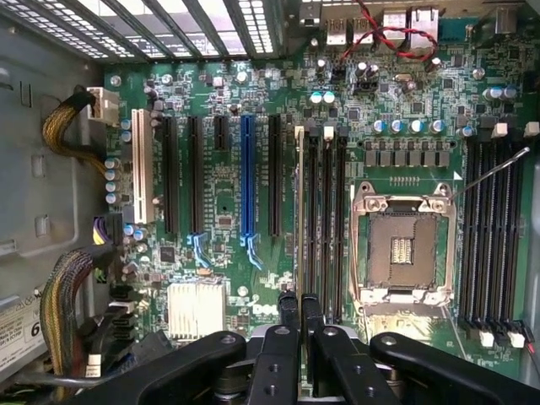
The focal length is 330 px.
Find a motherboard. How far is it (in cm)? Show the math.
Position in the image: (312, 172)
Opposite edges: (108, 168), (530, 201)
Apparent size = sqrt((530 - 108)^2 + (201 - 168)^2) = 423 px
Physical size: about 31.7 cm
Distance from the camera = focal length * physical size / apparent size = 330 * 31.7 / 423 = 24.7 cm
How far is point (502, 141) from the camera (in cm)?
22.9
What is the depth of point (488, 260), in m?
0.244
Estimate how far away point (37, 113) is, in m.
0.206
